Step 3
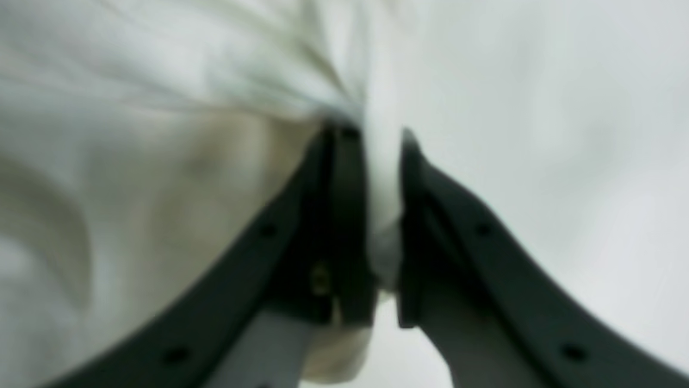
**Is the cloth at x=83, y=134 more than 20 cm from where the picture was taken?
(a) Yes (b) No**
b

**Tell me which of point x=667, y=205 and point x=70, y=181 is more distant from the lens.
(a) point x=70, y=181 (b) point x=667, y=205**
b

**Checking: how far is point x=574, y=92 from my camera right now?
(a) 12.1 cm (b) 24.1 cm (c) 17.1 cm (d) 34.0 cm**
c

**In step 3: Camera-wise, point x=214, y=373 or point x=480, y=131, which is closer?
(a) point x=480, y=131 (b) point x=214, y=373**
b

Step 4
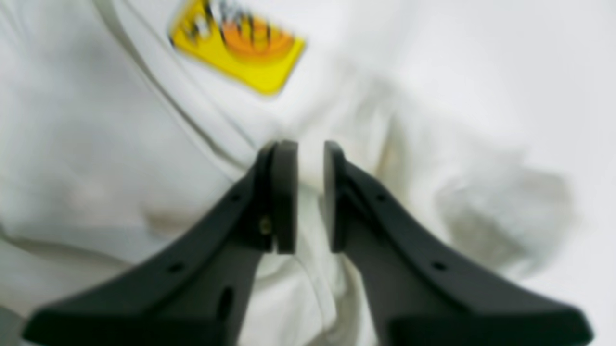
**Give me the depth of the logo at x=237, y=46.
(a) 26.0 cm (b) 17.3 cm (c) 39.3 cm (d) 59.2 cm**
b

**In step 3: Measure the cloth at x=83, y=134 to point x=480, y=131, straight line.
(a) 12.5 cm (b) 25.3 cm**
a

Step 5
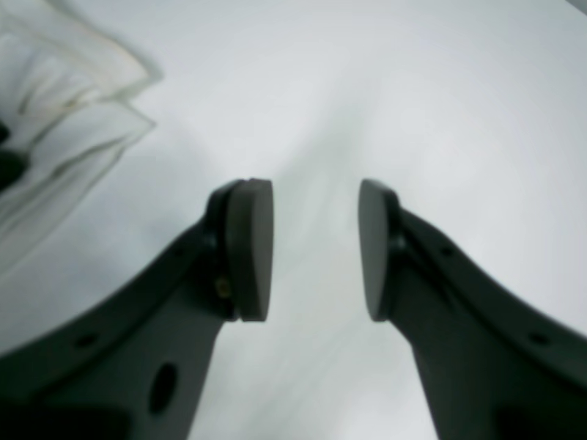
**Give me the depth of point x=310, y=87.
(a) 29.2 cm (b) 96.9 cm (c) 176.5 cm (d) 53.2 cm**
a

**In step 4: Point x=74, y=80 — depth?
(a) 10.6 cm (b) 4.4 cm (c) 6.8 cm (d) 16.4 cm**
d

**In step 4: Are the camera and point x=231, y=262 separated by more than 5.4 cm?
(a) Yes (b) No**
a

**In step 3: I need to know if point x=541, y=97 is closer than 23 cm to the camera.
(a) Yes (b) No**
a

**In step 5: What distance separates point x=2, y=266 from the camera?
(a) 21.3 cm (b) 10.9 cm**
a

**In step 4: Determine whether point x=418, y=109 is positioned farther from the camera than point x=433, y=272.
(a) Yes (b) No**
a

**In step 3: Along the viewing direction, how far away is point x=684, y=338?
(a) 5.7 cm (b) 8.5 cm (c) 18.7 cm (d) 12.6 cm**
c

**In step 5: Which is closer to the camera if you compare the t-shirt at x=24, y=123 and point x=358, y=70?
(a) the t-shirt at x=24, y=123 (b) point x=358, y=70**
a

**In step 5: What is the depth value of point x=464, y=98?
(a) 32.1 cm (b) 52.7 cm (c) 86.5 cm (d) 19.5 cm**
a

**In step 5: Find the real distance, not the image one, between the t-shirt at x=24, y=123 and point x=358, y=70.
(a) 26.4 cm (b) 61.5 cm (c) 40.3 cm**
a

